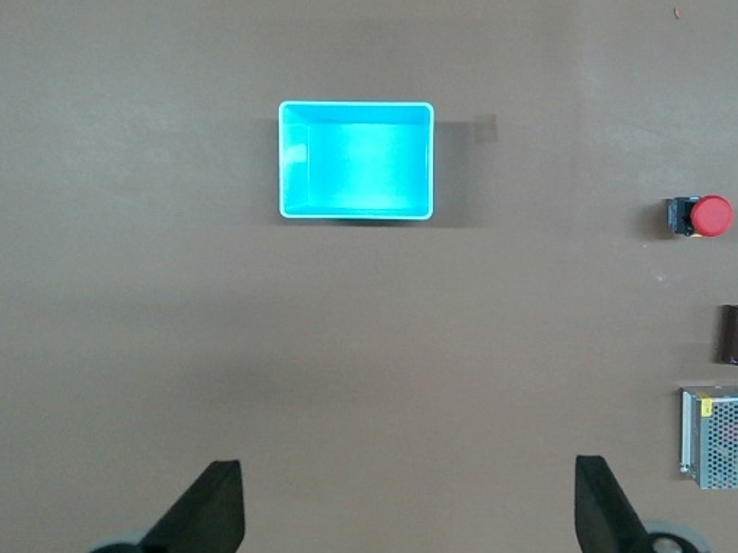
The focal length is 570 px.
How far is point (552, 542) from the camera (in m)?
0.636
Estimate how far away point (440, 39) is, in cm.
57.7
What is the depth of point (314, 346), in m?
0.614
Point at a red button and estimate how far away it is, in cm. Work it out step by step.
Pixel: (712, 212)
Endpoints: (690, 215), (732, 215)
Size in the image = 732 − 690 = 42 px
Actual size ≈ 4.1 cm
Depth = focal length × actual size ÷ size in the image = 570 × 4.1 ÷ 42 = 55.6 cm
